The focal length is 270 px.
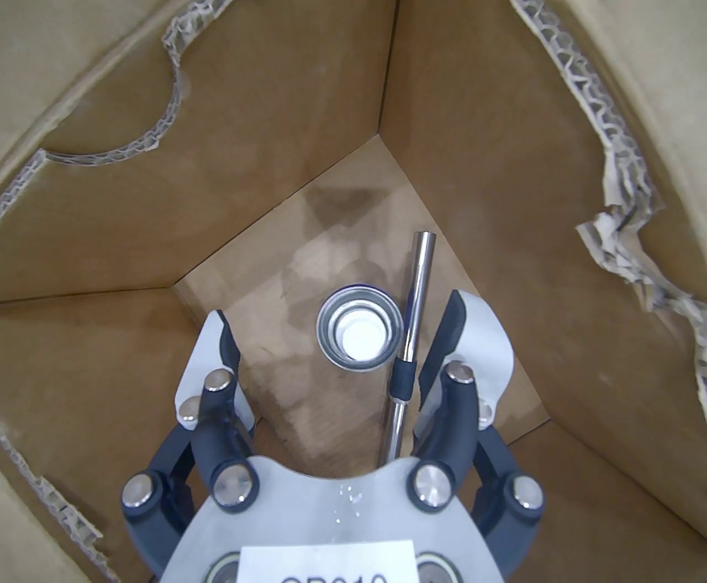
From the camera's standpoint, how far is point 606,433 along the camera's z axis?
15.6 centimetres

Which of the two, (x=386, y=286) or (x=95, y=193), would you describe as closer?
(x=95, y=193)

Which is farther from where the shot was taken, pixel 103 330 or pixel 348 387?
pixel 348 387

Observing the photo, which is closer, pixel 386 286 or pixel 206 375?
pixel 206 375

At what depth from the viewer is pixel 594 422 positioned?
0.164 metres

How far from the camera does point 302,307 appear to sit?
23.2cm

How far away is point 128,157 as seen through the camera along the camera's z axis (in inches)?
3.74

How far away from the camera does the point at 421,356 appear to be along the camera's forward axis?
23.1 centimetres

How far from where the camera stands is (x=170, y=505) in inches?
2.66

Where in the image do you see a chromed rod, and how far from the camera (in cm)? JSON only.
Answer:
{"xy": [418, 277], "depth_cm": 20.7}

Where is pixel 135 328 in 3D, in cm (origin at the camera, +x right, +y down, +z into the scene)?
(-14.6, 2.7, 17.7)

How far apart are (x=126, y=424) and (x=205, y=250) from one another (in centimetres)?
12.7

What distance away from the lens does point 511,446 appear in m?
0.237

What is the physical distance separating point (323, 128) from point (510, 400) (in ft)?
0.862

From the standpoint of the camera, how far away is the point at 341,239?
0.737ft

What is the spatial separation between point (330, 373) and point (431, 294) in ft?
0.363

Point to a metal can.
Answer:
[360,331]

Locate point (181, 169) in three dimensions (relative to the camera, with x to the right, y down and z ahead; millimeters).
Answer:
(-77, -55, 118)

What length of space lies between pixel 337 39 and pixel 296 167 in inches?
3.51
